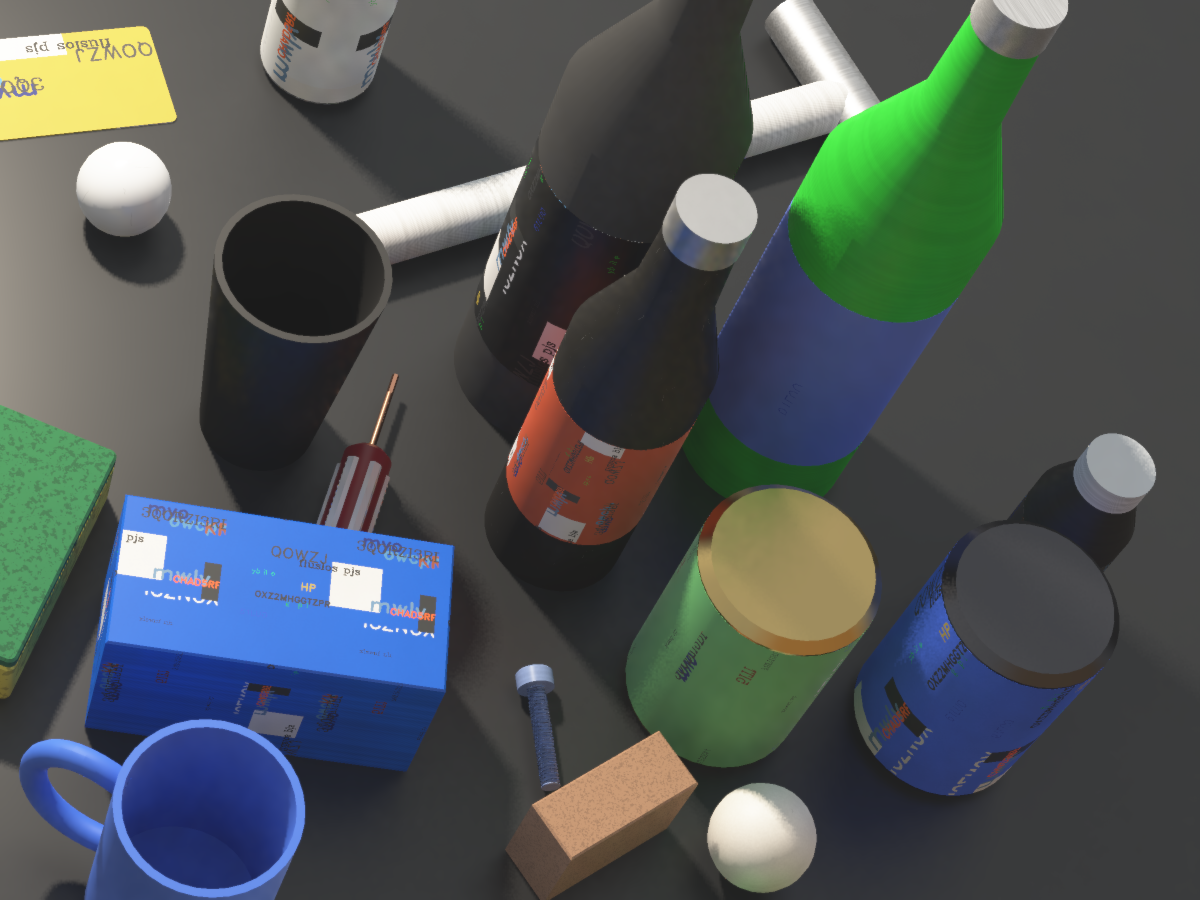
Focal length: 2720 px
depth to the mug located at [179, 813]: 1.017 metres.
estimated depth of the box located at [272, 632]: 1.003 metres.
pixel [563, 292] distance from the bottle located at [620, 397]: 0.081 metres.
